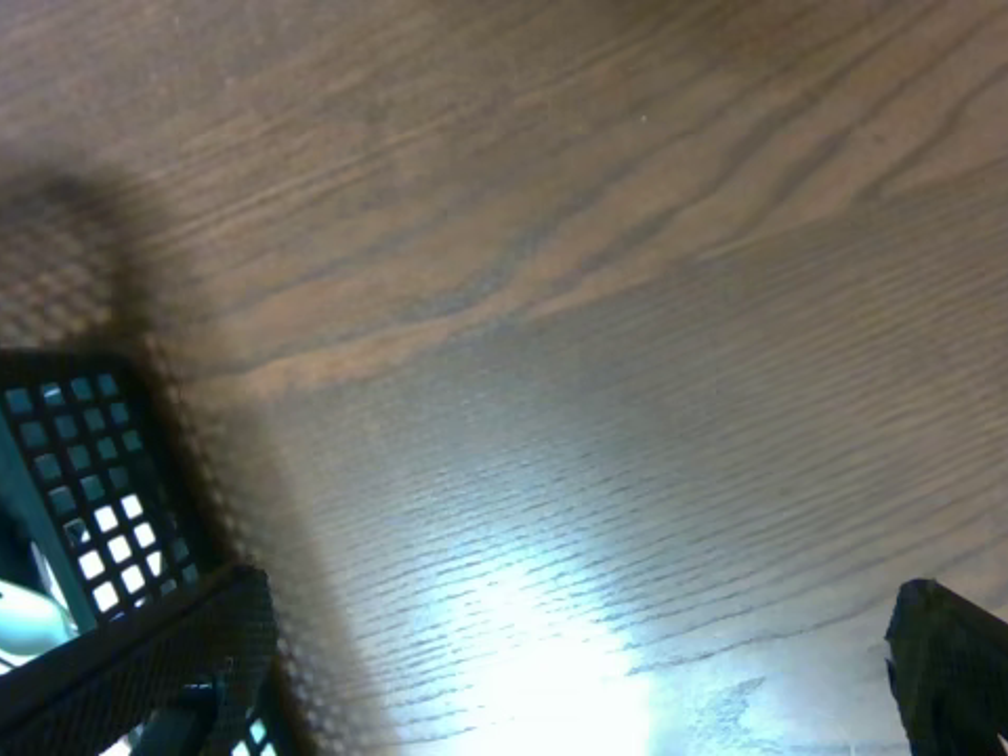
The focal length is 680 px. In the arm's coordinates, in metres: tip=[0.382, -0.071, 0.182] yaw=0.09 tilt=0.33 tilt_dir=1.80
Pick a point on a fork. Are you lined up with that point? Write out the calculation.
Fork: pixel (9, 618)
Where the gripper would land: (600, 414)
Gap right in the image ≈ -0.249 m
Gap up in the image ≈ -0.088 m
Image right, in the arm's axes = (cos(yaw), sin(yaw)) = (cos(0.09), sin(0.09)) = (0.996, 0.090)
Image up, in the arm's axes = (-sin(yaw), cos(yaw)) = (-0.090, 0.996)
Move = gap right * image right + gap up * image up = -0.249 * (0.996, 0.090) + (-0.088) * (-0.090, 0.996) = (-0.240, -0.110) m
Target = tip + move = (0.382, -0.071) + (-0.240, -0.110) = (0.142, -0.181) m
Length of the move = sqrt((-0.240)^2 + (-0.110)^2) = 0.264 m
Lined up (within 0.02 m)? 0.264 >= 0.02, so no
